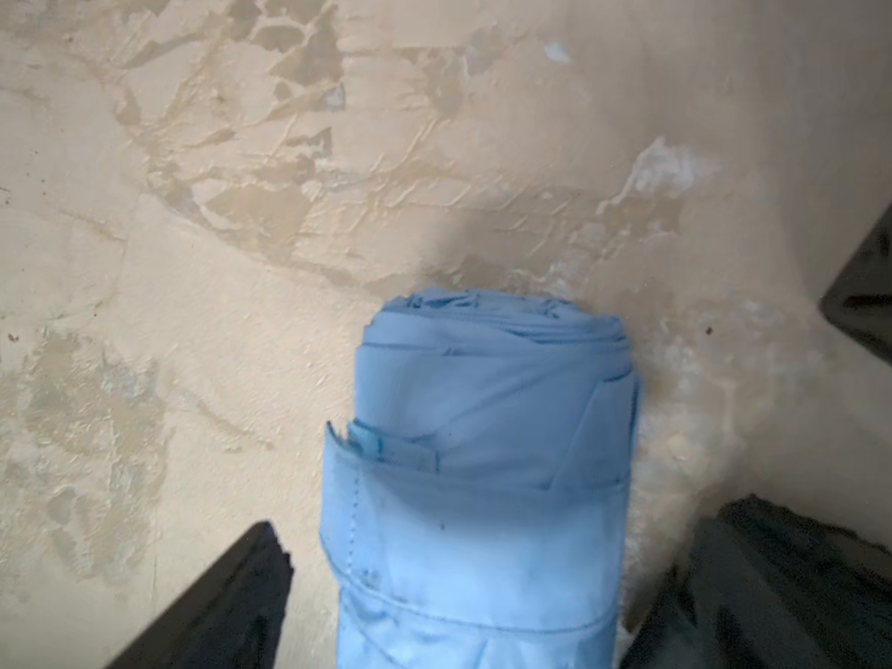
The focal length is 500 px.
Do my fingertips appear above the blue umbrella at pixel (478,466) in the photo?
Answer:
no
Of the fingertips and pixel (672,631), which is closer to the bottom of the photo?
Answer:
pixel (672,631)
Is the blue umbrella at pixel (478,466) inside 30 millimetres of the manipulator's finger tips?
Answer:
yes
